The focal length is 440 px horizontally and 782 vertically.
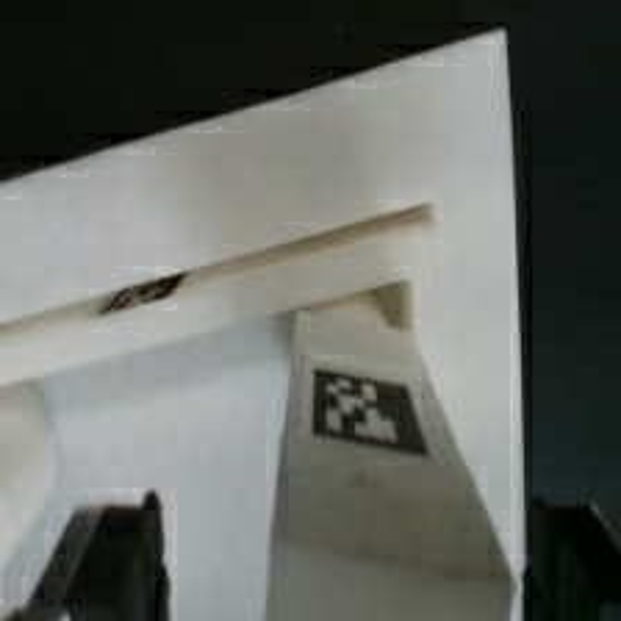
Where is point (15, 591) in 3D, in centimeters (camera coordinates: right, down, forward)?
(-10.9, 5.9, 15.9)

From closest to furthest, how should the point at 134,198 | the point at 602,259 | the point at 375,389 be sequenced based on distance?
the point at 375,389 → the point at 134,198 → the point at 602,259

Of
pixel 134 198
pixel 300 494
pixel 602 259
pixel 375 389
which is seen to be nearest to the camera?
pixel 300 494

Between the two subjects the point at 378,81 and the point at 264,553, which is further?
the point at 264,553

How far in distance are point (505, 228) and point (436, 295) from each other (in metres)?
0.020

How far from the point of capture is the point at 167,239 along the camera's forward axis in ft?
0.381

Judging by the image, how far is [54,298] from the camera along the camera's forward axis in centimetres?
11.9

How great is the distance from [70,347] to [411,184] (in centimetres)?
9.5

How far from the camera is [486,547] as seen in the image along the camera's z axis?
62 mm

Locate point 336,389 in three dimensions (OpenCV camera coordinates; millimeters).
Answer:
(5, 10, 91)

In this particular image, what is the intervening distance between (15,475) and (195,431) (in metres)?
0.053

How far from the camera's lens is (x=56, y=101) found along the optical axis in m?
0.135

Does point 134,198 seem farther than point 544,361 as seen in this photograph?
No

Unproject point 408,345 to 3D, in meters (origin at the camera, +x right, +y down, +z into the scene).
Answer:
(0.025, 0.006, 0.115)

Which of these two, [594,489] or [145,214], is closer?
[145,214]

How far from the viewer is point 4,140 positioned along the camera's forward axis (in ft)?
0.451

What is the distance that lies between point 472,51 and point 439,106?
0.035 ft

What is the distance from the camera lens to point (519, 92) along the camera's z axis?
133 mm

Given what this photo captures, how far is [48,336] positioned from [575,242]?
0.157 meters

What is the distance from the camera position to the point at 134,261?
11.7cm

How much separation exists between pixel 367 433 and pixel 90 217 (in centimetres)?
8.2

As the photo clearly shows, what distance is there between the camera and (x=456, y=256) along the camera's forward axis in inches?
4.53

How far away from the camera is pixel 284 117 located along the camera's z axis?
0.364 feet
